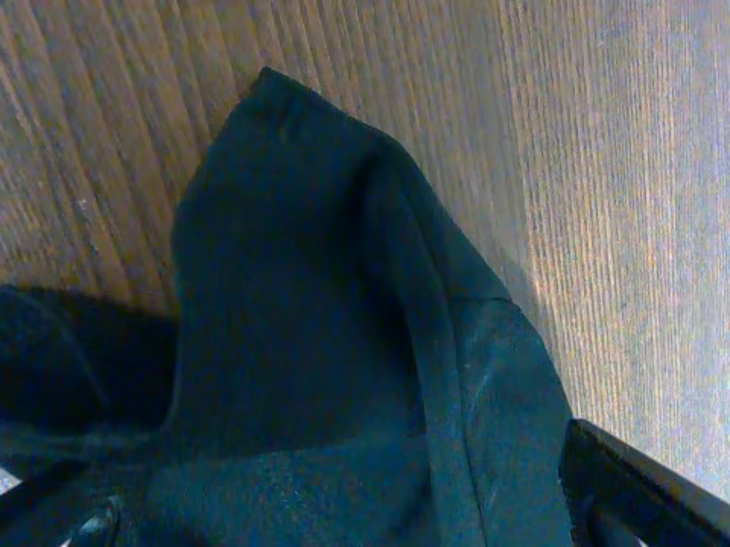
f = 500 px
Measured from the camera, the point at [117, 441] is 3.4 in away.
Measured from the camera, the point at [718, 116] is 6.7 in away.
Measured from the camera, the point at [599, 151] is 5.7 in away.
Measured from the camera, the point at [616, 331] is 6.4 in away.
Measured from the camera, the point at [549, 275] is 5.7 in away.
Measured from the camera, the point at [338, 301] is 4.4 in away.
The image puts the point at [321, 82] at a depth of 4.1 in.
